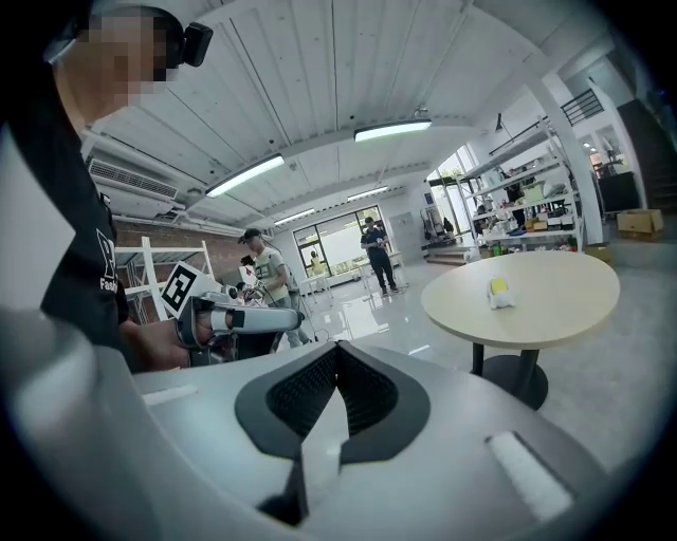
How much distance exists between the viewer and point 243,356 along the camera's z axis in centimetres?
17.4

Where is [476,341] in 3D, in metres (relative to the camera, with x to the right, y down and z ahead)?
(0.413, 0.228, 0.365)

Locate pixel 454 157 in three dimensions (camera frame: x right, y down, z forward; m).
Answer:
(5.198, -4.859, 5.449)

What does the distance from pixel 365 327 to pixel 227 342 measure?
2325mm

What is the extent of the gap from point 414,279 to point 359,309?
1631 millimetres

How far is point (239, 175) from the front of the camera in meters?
1.715

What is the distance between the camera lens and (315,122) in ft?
5.522

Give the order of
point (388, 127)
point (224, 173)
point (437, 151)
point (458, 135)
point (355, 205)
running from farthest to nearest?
point (355, 205) → point (437, 151) → point (458, 135) → point (224, 173) → point (388, 127)

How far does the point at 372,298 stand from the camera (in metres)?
3.408

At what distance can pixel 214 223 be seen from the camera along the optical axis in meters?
2.750

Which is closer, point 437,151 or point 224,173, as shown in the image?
point 224,173

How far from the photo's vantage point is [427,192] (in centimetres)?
466.9

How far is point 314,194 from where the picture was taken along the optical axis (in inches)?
151.28

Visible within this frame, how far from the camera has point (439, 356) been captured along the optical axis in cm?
117.9

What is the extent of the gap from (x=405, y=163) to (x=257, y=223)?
4.312 meters

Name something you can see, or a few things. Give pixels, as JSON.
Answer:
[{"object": "soap", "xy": [499, 293]}]

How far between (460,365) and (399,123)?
9.136 feet

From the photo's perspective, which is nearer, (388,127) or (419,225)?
(388,127)
